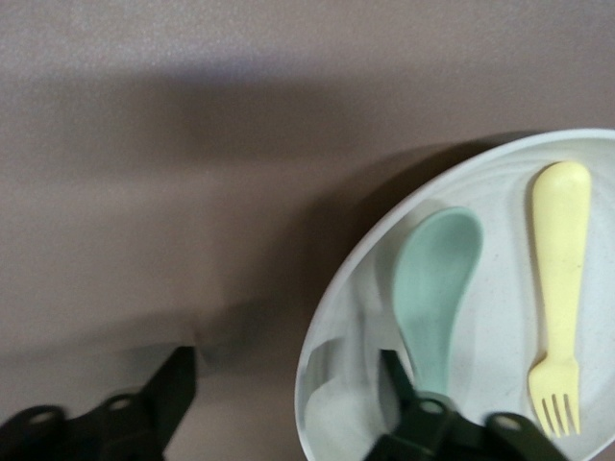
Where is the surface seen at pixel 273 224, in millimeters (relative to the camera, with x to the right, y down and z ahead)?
(-14, -4, 141)

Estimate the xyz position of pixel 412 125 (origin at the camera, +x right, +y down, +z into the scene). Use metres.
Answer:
(0.038, -0.040, 0.137)

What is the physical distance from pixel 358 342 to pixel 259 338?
45mm

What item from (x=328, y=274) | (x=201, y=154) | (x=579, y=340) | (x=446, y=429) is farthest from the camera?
(x=579, y=340)

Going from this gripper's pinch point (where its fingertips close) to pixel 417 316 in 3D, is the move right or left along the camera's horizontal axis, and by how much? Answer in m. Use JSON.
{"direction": "right", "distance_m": 0.056}

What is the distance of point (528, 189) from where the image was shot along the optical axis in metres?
0.16

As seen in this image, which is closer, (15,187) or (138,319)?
(15,187)

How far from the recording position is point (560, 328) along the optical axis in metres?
0.18

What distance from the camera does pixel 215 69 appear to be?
0.12 m

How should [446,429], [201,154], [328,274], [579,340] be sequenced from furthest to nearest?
[579,340] > [328,274] > [201,154] > [446,429]

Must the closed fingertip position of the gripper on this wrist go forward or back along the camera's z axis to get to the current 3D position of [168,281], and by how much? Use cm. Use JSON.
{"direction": "back", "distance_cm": 2.6}

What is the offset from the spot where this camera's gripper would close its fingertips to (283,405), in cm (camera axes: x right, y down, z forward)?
(-0.2, 1.8, 1.0)

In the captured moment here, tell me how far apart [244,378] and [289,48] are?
13.3cm

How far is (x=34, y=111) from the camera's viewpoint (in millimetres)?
110

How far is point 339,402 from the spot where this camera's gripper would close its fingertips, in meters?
0.03

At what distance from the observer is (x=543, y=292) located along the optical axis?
177mm

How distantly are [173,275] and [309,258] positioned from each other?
0.05 meters

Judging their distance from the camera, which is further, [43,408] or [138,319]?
[138,319]

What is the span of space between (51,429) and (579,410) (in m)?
0.26

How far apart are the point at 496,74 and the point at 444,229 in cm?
6.0

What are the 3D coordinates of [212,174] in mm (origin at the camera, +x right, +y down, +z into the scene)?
(-34, -21, 128)

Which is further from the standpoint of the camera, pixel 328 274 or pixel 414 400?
pixel 328 274

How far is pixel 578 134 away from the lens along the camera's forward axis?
0.448ft

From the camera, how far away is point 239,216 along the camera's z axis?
0.447 feet

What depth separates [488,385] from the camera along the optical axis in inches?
7.76

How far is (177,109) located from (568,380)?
23.5 centimetres

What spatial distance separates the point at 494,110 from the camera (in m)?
0.14
